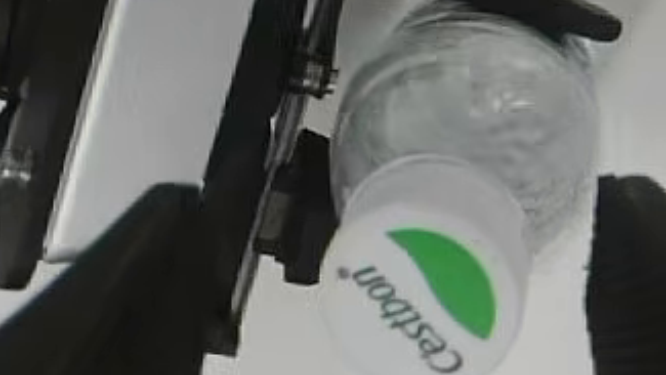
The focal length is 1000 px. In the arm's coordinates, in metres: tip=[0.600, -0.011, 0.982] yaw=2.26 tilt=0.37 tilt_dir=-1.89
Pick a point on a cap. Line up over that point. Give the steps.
Cap: at (429, 302)
Going straight down, the gripper lands at: (446, 171)
Offset right in the picture ≈ -0.002 m
Offset up in the picture ≈ -0.019 m
Picture right, in the arm's axes = (cos(yaw), sin(yaw)) = (cos(2.26), sin(2.26)) = (-0.636, 0.772)
Picture up, in the arm's axes = (-sin(yaw), cos(yaw)) = (-0.772, -0.636)
Move = offset right × picture right + offset up × picture up = -0.002 × (-0.636, 0.772) + (-0.019) × (-0.772, -0.636) = (0.016, 0.011) m
Target = tip + move = (0.600, -0.011) + (0.016, 0.011) = (0.616, 0.000) m
Length of the move = √(0.016² + 0.011²) = 0.019 m
Lined up before the move (within 0.02 m)? 0.019 < 0.02, so yes
